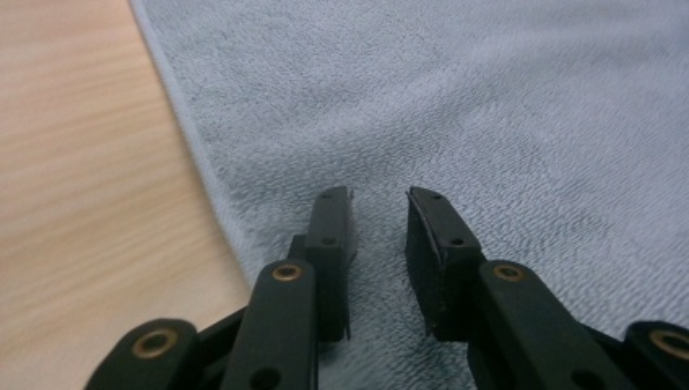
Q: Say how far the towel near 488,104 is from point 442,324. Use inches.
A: 4.9 inches
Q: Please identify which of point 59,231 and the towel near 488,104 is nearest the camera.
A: point 59,231
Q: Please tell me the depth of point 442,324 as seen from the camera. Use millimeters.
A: 77 millimeters
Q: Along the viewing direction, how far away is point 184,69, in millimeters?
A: 141 millimeters
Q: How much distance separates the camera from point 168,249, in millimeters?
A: 110 millimeters
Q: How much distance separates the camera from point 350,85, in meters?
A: 0.157 meters
